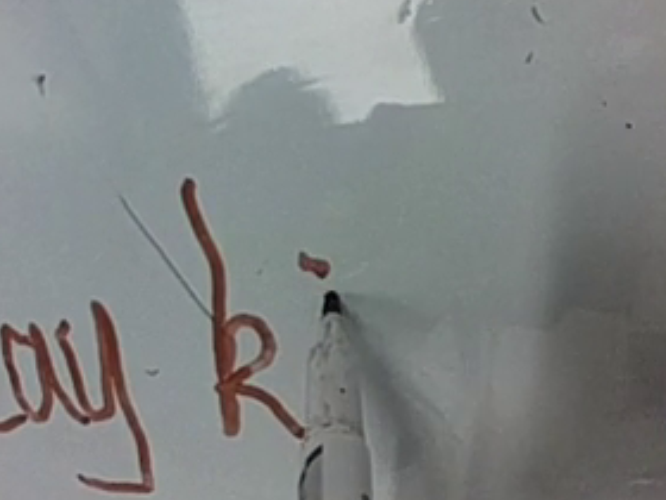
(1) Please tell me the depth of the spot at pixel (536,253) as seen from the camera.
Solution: 13.3 centimetres.
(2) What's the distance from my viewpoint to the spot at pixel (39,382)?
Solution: 16.7 centimetres.
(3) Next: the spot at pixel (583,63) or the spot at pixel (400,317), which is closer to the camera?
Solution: The spot at pixel (583,63).
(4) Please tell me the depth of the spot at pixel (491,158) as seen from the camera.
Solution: 12.9 centimetres.
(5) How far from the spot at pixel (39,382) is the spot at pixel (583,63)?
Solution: 12.6 centimetres.
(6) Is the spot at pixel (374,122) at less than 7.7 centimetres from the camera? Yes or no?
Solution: No.
